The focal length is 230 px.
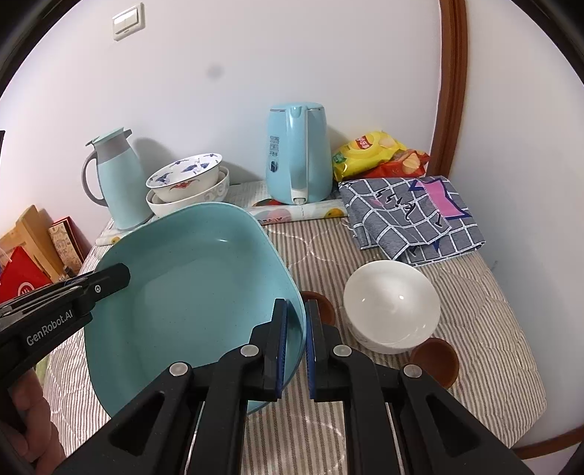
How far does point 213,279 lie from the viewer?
155 millimetres

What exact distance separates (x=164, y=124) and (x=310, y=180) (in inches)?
15.60

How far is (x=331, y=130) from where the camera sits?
1.727ft

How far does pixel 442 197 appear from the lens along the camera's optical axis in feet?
1.274

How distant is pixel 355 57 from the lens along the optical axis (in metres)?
0.403

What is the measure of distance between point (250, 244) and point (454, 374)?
0.272 metres

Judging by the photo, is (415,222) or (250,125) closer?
(415,222)

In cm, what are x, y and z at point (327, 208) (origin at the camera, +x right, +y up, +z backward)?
(6.8, 5.6, -43.0)

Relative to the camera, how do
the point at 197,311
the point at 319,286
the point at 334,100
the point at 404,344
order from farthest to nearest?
the point at 334,100, the point at 319,286, the point at 404,344, the point at 197,311

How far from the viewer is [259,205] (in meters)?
0.496

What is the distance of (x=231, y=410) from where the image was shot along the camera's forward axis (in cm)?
4.7

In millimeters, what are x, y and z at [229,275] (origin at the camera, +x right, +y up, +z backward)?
(-44, -27, -155)

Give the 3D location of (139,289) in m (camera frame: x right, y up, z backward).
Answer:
(-0.122, -0.040, -0.148)

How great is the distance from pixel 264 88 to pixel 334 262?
41.6 cm

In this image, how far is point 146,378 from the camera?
0.112m

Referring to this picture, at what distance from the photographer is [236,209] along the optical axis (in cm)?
15.2

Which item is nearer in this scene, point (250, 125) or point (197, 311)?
point (197, 311)

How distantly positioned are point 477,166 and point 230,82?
647 mm

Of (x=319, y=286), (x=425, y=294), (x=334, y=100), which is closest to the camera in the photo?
(x=425, y=294)

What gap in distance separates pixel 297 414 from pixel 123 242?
0.244m

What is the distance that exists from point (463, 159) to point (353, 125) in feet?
1.081

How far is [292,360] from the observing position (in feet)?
0.333

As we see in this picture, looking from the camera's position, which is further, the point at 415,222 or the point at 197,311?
the point at 415,222
